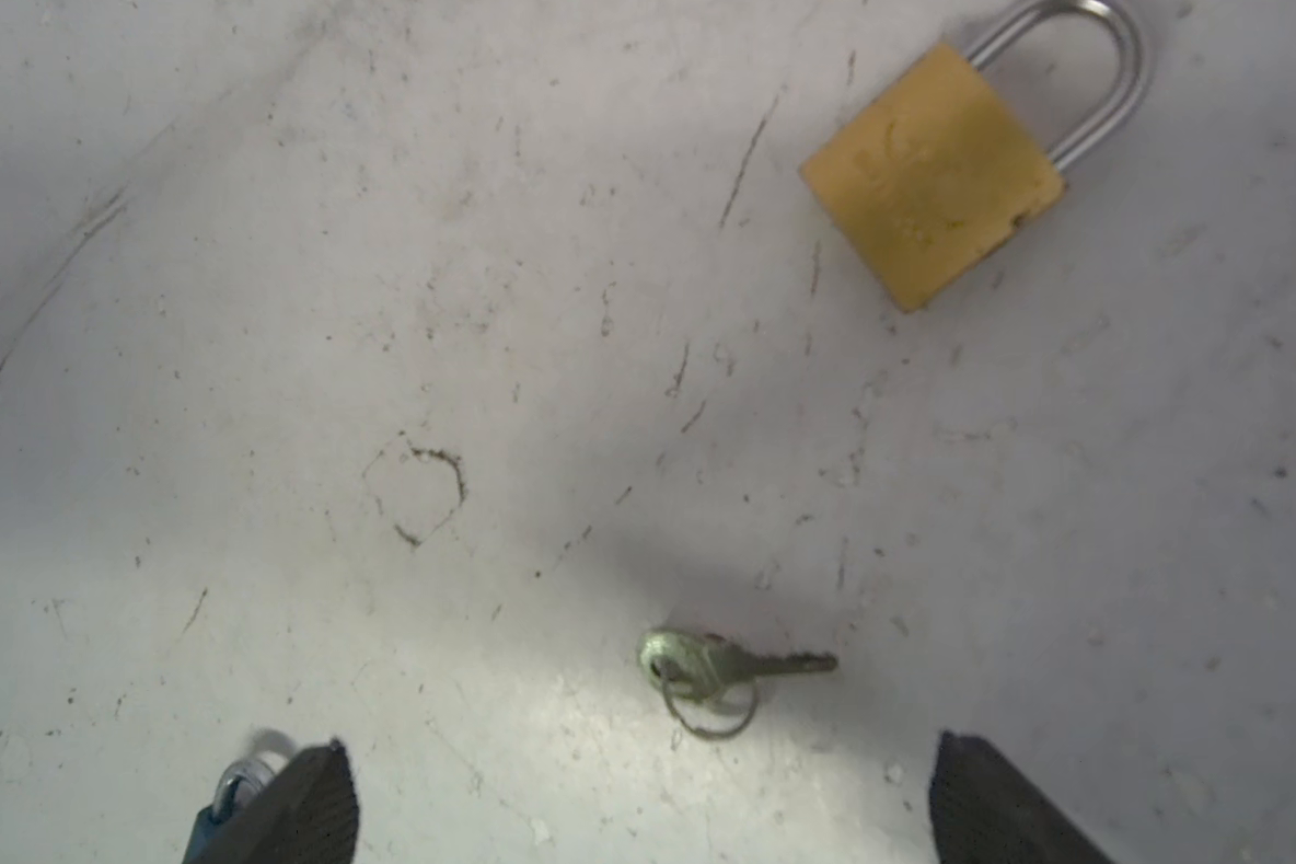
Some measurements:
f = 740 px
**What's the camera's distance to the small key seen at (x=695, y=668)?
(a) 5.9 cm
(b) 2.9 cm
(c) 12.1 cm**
c

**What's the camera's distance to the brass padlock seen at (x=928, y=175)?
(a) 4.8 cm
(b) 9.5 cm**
b

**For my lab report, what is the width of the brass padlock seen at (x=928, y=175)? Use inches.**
0.9 in

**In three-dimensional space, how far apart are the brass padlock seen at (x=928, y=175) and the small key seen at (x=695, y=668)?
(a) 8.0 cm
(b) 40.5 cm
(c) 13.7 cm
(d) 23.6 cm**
a

